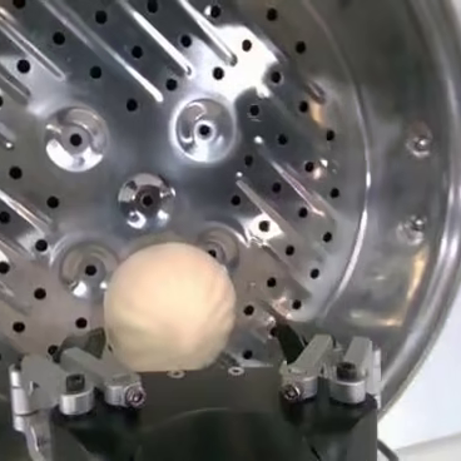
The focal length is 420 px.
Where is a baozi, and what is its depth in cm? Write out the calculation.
Position in the image: (172, 311)
Opposite edges: (104, 308), (236, 308)
Size in pixels = 236 - 104 = 132 px
Real size: about 6.9 cm
Distance = focal length * real size / size in pixels = 420 * 6.9 / 132 = 22.0 cm
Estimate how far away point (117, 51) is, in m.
0.21
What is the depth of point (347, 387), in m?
0.12
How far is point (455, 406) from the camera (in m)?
0.47
